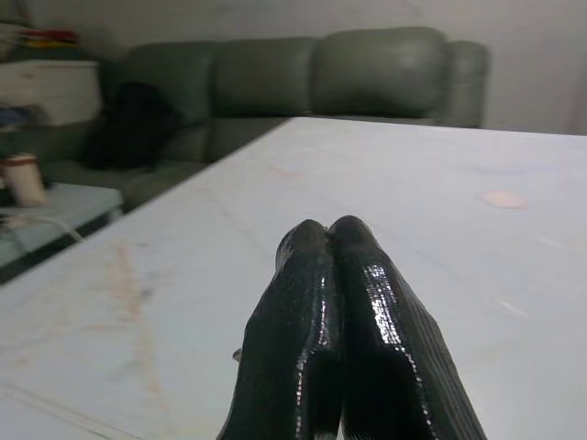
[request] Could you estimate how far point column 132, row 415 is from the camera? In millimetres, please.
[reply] approx. 191 mm
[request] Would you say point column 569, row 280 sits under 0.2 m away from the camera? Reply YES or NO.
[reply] NO
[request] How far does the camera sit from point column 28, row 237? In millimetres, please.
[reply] approx. 967 mm
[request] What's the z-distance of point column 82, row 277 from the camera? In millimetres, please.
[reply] approx. 301 mm
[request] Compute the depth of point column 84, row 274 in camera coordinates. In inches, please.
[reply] approx. 12.0 in
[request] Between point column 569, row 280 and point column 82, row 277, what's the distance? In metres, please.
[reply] approx. 0.378 m
